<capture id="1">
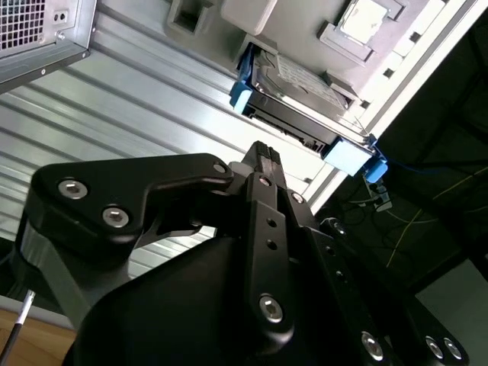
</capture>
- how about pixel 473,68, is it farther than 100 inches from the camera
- no
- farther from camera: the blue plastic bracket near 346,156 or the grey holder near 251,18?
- the blue plastic bracket
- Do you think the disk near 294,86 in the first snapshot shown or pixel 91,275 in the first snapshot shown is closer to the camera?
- pixel 91,275 in the first snapshot shown
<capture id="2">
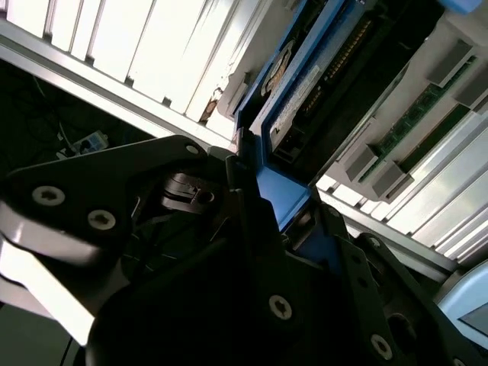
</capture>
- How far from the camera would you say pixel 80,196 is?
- 2.8 inches
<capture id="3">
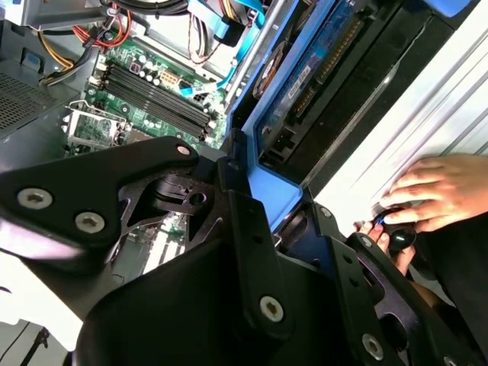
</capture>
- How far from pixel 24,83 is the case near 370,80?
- 14.9 inches
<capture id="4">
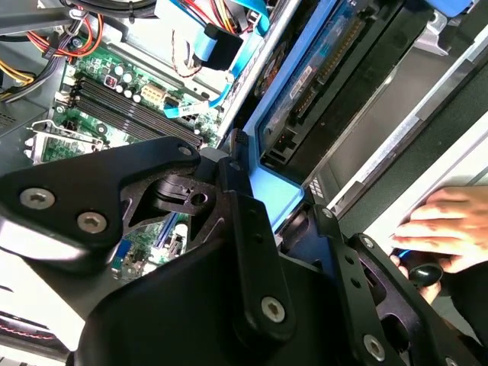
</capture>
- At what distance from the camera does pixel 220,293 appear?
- 2.8 inches
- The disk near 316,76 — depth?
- 4.8 inches
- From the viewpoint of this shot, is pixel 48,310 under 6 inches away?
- yes
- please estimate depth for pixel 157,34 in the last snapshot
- 11.0 inches
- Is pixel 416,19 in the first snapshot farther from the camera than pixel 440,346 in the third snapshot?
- yes
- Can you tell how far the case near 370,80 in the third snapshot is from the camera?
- 4.7 inches
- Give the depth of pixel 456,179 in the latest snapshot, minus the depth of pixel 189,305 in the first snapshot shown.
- 11.6 inches
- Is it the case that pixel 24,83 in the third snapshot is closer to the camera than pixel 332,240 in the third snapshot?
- no
